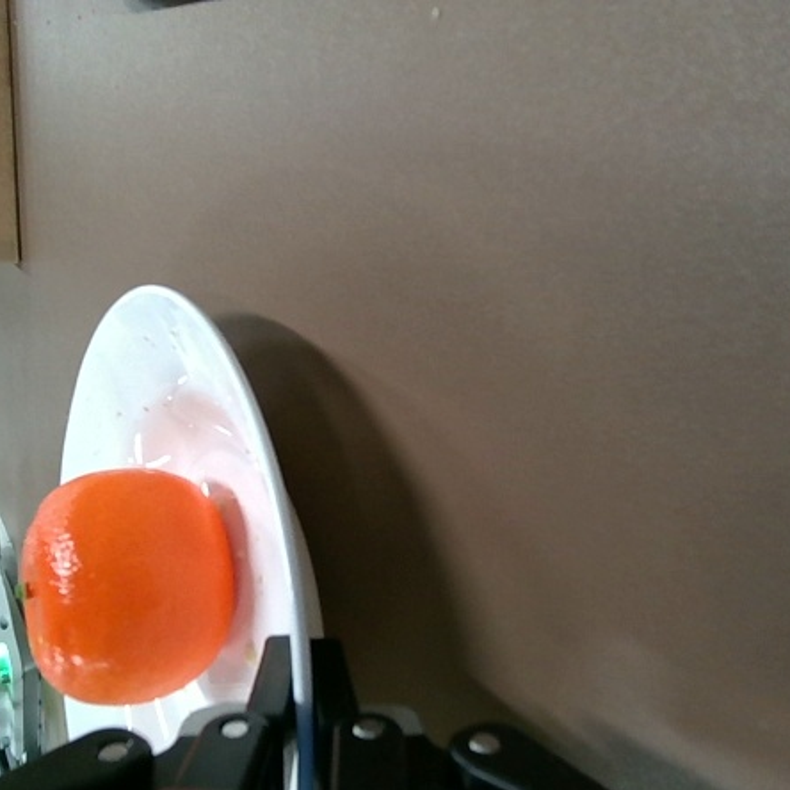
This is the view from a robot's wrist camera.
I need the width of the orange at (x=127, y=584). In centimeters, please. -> Around 6.6 centimeters, I'd say.
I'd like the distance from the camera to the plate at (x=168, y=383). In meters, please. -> Somewhere near 0.231 meters.
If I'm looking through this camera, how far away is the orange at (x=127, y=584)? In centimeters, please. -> Roughly 18.8 centimeters from the viewpoint.
